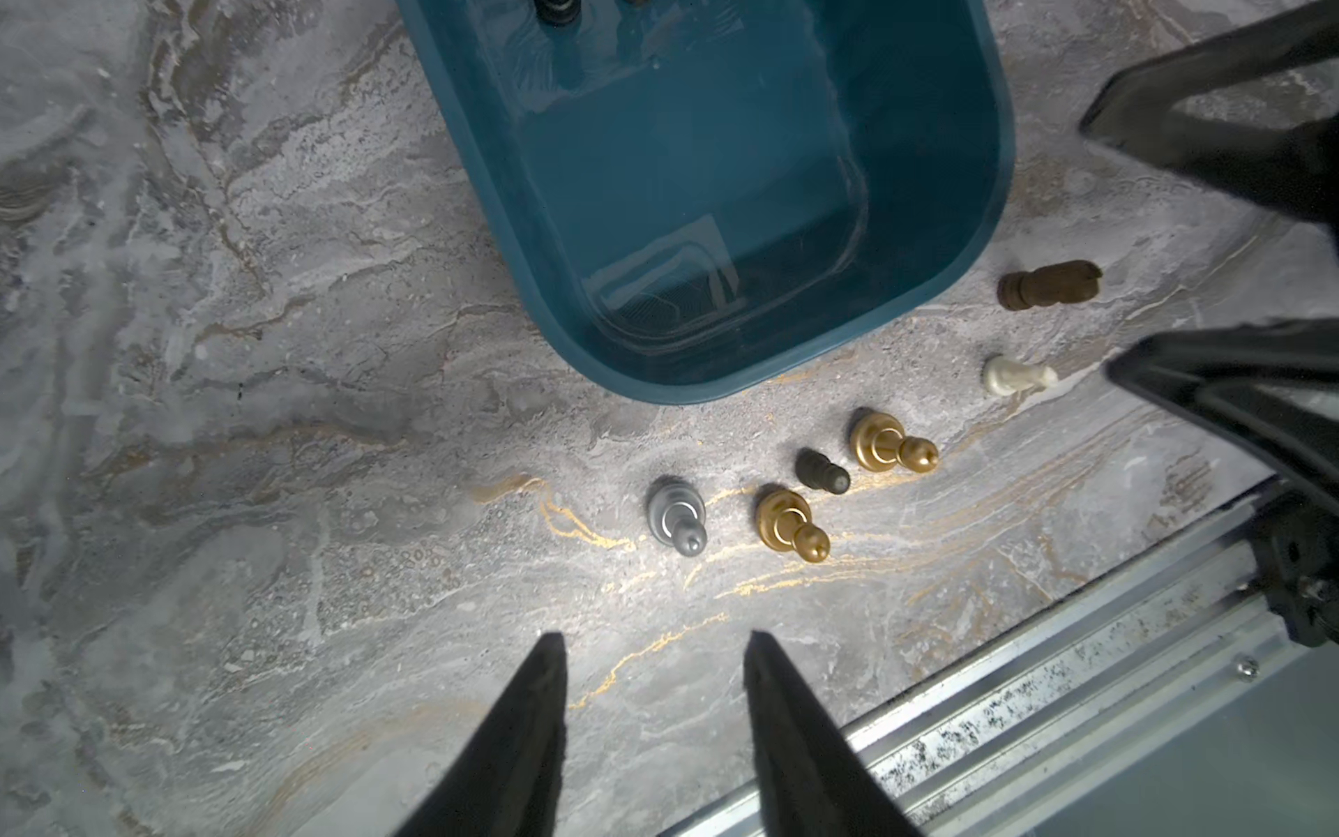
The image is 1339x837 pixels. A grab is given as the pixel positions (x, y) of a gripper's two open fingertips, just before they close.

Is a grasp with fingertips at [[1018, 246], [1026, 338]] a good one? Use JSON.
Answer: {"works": true}

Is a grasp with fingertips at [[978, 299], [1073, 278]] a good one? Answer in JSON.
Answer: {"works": true}

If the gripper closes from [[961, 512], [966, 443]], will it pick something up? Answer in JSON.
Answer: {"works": false, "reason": "misses"}

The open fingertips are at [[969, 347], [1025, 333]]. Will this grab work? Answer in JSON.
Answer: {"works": false, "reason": "slips"}

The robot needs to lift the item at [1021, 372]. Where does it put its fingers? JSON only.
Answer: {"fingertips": [[1001, 411], [1006, 341]]}

